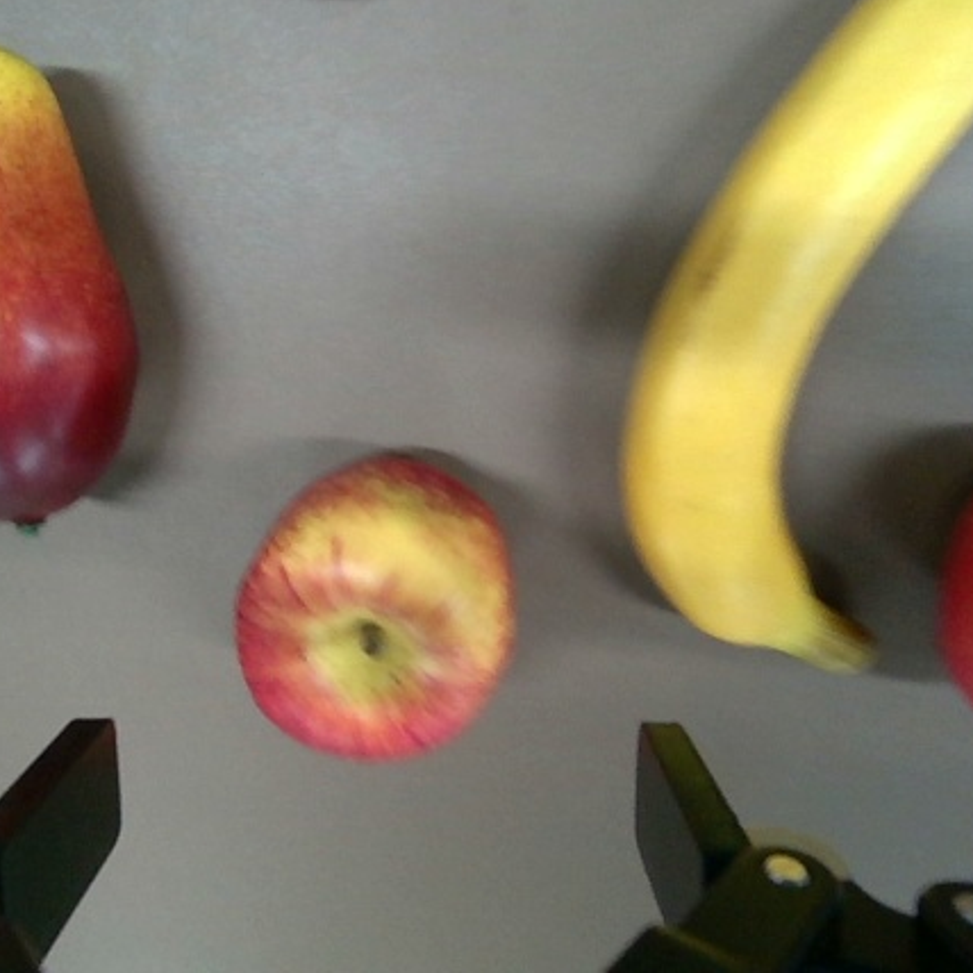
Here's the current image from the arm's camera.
Is a rightward sweep from the image centre the one that risks meeting the banana? -> yes
Drag the banana horizontally toward the nearest side edge of the frame. Which of its sides is at the back, left or right? -> left
